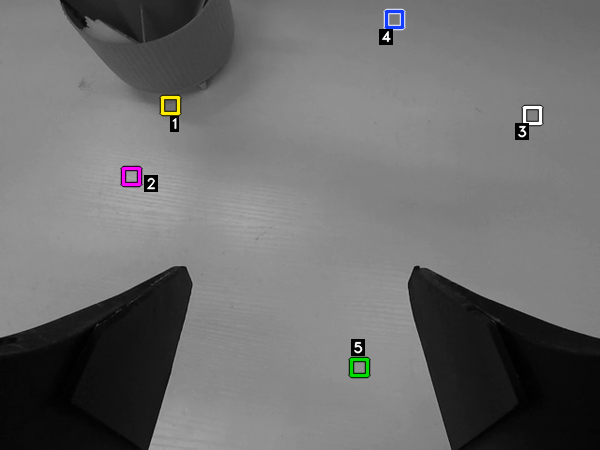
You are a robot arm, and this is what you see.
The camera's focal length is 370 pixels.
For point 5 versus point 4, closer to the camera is point 5.
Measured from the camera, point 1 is 40.4 cm away.
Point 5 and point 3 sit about 30.8 cm from each other.
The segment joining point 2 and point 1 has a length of 8.9 cm.
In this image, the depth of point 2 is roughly 38.5 cm.
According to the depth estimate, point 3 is 37.7 cm from the camera.
